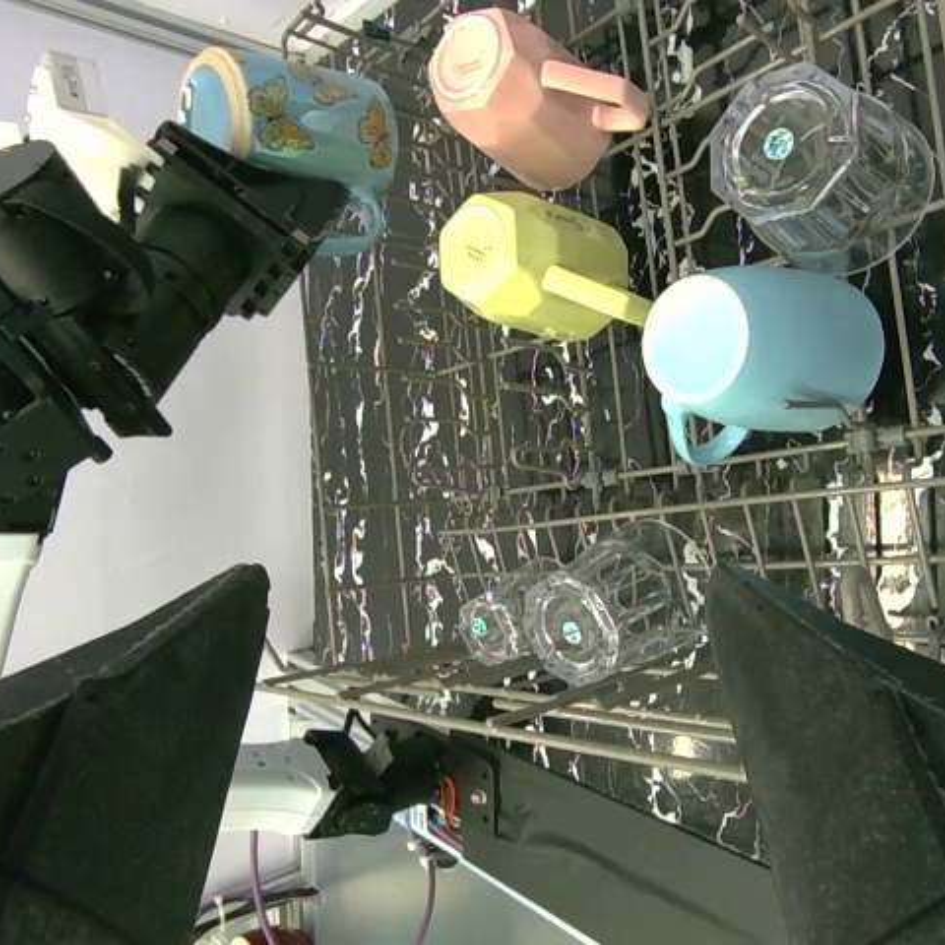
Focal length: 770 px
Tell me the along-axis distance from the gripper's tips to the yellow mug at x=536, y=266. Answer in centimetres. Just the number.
29.7
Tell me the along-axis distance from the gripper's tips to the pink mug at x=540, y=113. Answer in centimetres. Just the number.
38.1
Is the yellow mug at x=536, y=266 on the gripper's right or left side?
right
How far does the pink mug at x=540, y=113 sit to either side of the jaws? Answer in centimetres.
3.1 to the right
